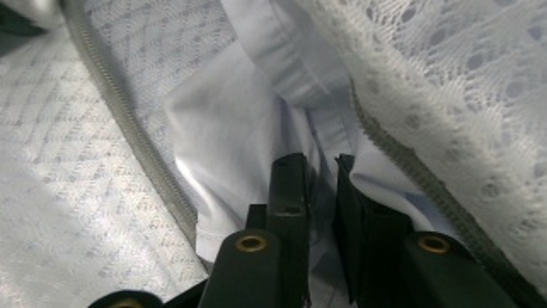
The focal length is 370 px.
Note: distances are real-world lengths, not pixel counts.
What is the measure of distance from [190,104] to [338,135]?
0.04 metres

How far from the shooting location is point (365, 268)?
0.248 ft

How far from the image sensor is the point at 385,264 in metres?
0.07

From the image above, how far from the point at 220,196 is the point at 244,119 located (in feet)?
0.07

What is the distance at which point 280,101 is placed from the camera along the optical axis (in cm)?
10.0

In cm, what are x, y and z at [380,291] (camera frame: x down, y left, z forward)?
(2.9, -2.3, 7.5)

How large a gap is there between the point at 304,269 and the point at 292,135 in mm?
38

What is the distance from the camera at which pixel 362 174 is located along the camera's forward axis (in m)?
0.08

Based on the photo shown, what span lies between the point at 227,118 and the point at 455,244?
0.06 meters

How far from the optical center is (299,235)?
7.5 cm

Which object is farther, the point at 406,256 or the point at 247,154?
the point at 247,154

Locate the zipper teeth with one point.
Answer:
[123, 123]

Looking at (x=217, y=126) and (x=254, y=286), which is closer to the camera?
(x=254, y=286)

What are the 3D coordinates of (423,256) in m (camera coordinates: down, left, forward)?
(0.018, -0.027, 0.064)

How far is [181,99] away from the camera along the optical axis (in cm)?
10.5

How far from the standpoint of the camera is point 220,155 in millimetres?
101

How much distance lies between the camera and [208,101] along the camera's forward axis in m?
0.10

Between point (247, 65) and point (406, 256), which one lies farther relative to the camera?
point (247, 65)
